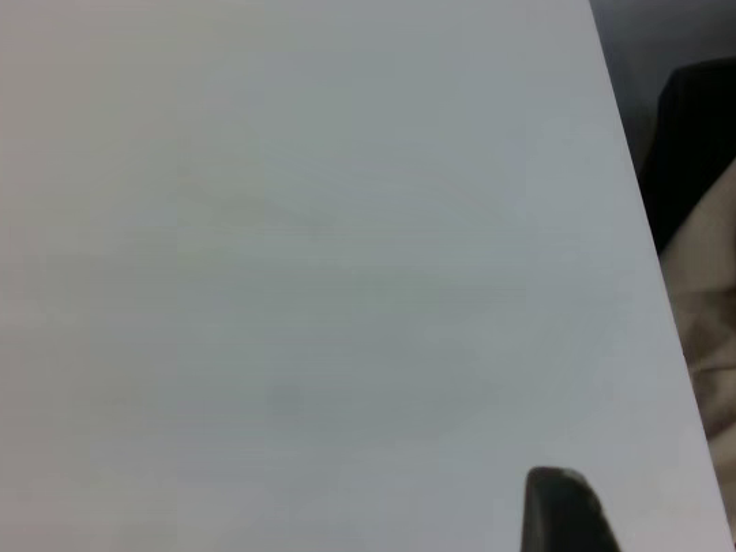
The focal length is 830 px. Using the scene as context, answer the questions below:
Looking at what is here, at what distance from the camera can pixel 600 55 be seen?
63.5 cm

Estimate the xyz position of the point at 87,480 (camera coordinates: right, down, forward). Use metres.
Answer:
(-0.145, 0.106, 0.427)

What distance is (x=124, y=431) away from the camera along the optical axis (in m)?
0.443

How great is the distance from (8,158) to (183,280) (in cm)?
14.5

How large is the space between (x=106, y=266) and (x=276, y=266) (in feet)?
0.331

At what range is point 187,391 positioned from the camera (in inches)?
18.04

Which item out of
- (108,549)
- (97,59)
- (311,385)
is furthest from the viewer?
(97,59)

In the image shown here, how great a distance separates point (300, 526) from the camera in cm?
42.5

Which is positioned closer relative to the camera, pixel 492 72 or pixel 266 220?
pixel 266 220

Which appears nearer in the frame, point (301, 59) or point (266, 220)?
point (266, 220)

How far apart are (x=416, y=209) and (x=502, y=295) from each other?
0.081 m

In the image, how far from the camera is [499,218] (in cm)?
54.5

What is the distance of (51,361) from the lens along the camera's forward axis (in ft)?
1.508

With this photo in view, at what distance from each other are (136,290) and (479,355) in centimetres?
20.6

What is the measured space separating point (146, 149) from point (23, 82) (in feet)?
0.334

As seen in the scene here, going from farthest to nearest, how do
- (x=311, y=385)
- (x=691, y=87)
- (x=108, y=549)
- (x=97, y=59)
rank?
(x=691, y=87)
(x=97, y=59)
(x=311, y=385)
(x=108, y=549)

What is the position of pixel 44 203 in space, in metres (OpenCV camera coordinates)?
(-0.201, -0.045, 0.515)

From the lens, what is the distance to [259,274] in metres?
0.504

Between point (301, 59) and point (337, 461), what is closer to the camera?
point (337, 461)

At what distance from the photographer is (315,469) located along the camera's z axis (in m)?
0.442

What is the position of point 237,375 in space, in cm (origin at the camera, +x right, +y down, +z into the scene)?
(-7.4, 5.7, 46.7)

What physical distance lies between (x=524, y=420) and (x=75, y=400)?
249 millimetres

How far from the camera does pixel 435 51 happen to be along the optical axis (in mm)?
620
